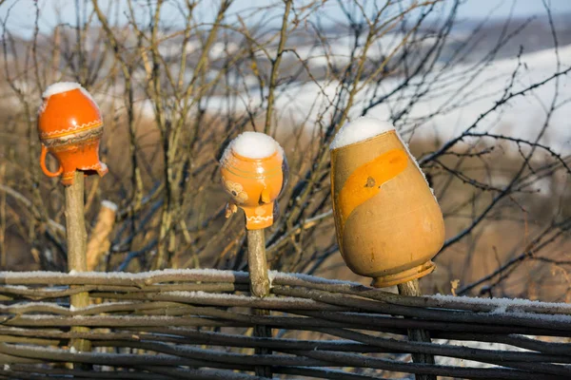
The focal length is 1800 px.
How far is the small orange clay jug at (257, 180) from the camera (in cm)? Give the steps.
Endpoints: (253, 131), (253, 230)
True span: about 18.8 cm
Span in the image = 230 - 131 = 99 px
Distance = focal length * true span / span in the image = 1800 * 18.8 / 99 = 341.8 cm
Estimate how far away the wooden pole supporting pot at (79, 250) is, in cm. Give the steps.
Endpoints: (74, 172), (81, 351)
True span: about 37.2 cm
Span in the image = sqrt((81 - 74)^2 + (351 - 172)^2) = 179 px
Distance = focal length * true span / span in the image = 1800 * 37.2 / 179 = 374.1 cm
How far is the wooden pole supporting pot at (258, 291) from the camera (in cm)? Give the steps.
Endpoints: (256, 230), (265, 376)
True span: about 28.5 cm
Span in the image = sqrt((265 - 256)^2 + (376 - 230)^2) = 146 px
Distance = focal length * true span / span in the image = 1800 * 28.5 / 146 = 351.4 cm
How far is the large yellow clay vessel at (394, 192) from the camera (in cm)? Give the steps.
Endpoints: (367, 117), (400, 284)
True span: about 30.9 cm
Span in the image = sqrt((400 - 367)^2 + (284 - 117)^2) = 170 px
Distance = focal length * true span / span in the image = 1800 * 30.9 / 170 = 327.2 cm
